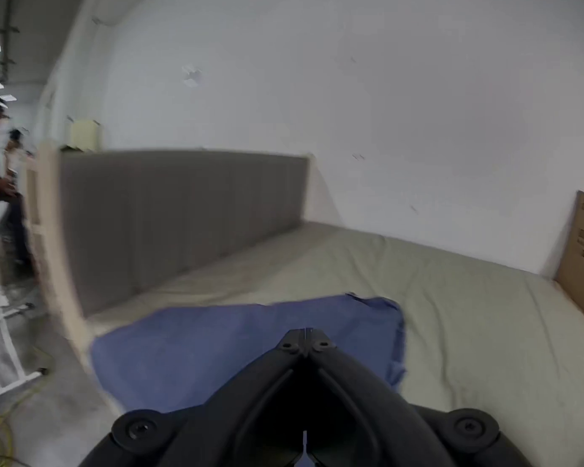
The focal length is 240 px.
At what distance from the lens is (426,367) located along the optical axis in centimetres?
37.4

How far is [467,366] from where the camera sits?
0.36m

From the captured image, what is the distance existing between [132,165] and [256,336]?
0.45 m

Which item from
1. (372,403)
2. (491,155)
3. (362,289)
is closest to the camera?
(372,403)

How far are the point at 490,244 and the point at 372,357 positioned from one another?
1.04 metres

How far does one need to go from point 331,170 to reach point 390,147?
1.121ft

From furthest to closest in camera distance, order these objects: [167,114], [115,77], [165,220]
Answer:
[115,77], [167,114], [165,220]

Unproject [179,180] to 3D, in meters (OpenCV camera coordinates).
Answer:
(-0.295, -0.137, 0.577)

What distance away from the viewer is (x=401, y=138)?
105.6 centimetres

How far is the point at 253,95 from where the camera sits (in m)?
1.37

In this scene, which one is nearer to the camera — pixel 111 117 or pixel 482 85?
pixel 482 85

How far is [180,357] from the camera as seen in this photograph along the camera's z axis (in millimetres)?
360

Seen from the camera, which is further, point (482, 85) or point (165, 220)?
point (482, 85)

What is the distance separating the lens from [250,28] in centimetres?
125.3

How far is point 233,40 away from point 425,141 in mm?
1472

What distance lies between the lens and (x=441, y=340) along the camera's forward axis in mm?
444

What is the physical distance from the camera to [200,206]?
0.66m

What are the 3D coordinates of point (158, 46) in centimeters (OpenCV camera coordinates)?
(-139.1, -189.5, 170.3)

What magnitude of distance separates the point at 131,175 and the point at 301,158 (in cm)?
85.1

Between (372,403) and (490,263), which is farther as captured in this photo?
(490,263)

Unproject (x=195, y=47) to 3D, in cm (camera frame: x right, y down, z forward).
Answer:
(-81.4, -152.5, 149.3)

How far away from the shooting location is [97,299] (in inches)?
16.76

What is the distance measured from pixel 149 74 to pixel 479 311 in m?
3.05
